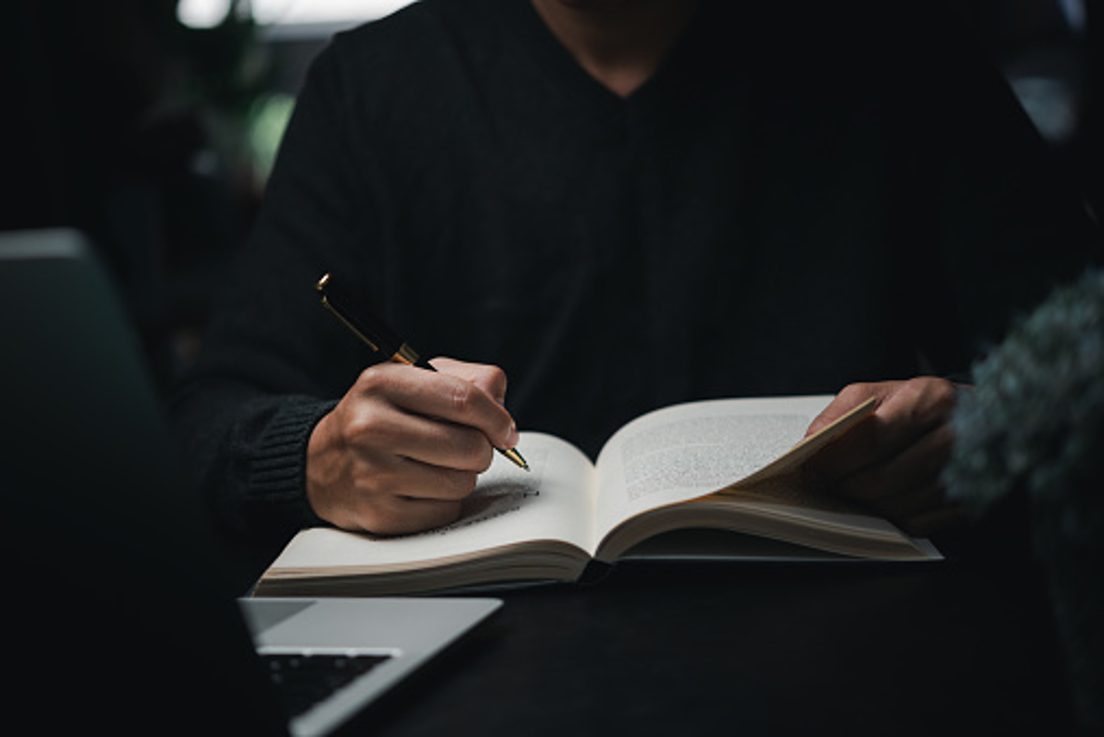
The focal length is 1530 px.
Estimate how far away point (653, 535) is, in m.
0.663
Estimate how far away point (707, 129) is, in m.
0.972
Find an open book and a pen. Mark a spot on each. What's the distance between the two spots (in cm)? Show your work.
Open book: at (613, 507), depth ≈ 66.9 cm
Pen: at (381, 338), depth ≈ 72.7 cm
Difference in the image plane ≈ 13.2 cm
Depth difference = 72.7 − 66.9 = 5.8 cm
Straight-line distance = √(difference in the image plane² + depth difference²) = √(13.2² + 5.8²) = 14.4 cm
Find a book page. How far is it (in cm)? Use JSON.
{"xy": [481, 516], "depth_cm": 69.1}
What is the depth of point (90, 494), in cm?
45.6
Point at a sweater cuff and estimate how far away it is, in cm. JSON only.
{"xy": [285, 466], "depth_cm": 74.3}
